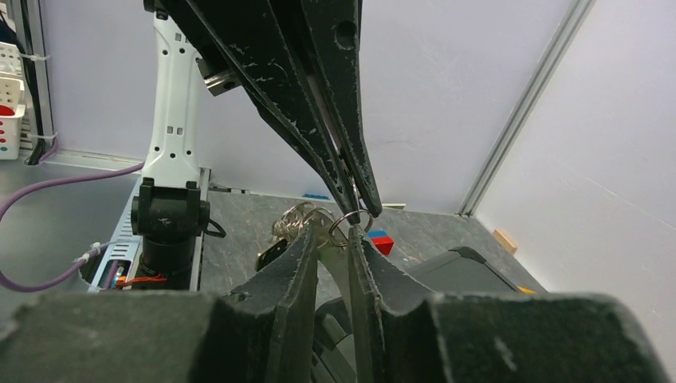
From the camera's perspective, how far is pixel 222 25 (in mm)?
99

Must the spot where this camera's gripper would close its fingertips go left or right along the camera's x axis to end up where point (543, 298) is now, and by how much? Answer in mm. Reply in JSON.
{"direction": "right", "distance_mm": 22}

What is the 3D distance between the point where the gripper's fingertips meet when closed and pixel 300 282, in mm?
64

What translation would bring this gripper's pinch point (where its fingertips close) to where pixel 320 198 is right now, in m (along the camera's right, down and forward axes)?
(-0.039, -0.003, 0.711)

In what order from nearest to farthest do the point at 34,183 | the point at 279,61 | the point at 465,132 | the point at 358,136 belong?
the point at 279,61, the point at 358,136, the point at 34,183, the point at 465,132

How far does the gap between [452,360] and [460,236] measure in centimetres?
86.0

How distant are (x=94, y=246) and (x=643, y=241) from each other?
2.976ft

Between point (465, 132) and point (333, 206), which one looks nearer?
point (333, 206)

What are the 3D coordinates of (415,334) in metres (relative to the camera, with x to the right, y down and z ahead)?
(0.010, 0.017, 0.042)

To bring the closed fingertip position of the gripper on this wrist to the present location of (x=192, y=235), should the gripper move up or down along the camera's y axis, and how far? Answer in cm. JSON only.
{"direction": "down", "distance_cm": 3.8}

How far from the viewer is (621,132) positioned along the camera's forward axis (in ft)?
2.20

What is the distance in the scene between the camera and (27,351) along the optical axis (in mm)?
31

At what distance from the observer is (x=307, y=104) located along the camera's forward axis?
12.3 cm

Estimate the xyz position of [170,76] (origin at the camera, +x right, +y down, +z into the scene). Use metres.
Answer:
(-0.187, -0.130, 0.386)

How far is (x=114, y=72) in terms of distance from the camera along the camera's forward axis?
619 mm

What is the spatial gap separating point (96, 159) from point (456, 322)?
0.80 meters

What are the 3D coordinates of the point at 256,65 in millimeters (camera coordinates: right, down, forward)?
(-26, -41, 110)

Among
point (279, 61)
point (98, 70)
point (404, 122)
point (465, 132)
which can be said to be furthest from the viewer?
point (465, 132)

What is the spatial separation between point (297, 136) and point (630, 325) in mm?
111

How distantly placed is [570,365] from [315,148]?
11.1cm

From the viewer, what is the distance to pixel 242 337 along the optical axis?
4.5cm

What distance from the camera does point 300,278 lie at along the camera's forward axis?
8.9 cm

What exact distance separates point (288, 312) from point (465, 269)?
0.51 metres

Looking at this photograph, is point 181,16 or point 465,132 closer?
point 181,16

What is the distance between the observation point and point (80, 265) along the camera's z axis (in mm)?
447

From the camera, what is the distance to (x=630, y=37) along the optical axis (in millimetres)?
674

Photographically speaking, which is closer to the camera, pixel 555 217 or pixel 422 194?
pixel 555 217
